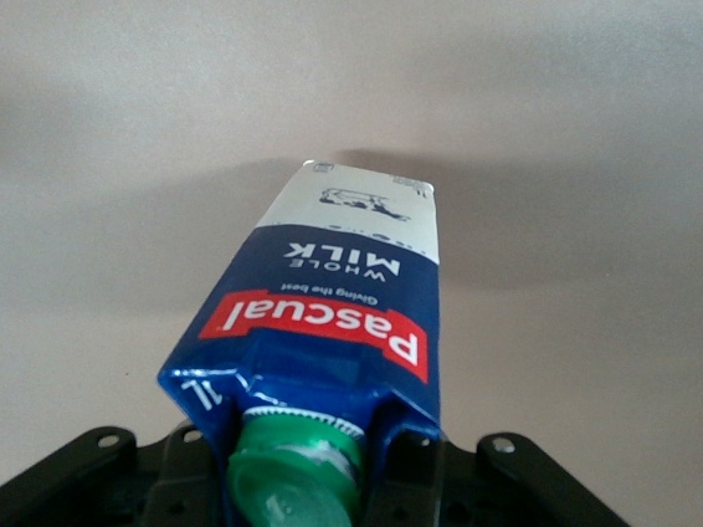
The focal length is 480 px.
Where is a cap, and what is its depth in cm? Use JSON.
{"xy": [293, 476], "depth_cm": 9.9}
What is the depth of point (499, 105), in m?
0.300
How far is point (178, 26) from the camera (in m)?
0.295
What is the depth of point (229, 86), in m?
0.305
